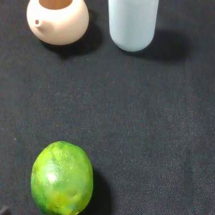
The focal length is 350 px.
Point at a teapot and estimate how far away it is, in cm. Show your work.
Pixel: (57, 21)
Edges: (27, 22), (88, 22)
Apparent span = 88 - 27 = 61 px
True span ≈ 8.4 cm
Distance from the camera = focal length × true span / apparent span = 350 × 8.4 / 61 = 48.2 cm
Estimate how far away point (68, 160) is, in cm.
35.2
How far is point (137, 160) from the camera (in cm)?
42.2
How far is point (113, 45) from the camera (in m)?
0.533
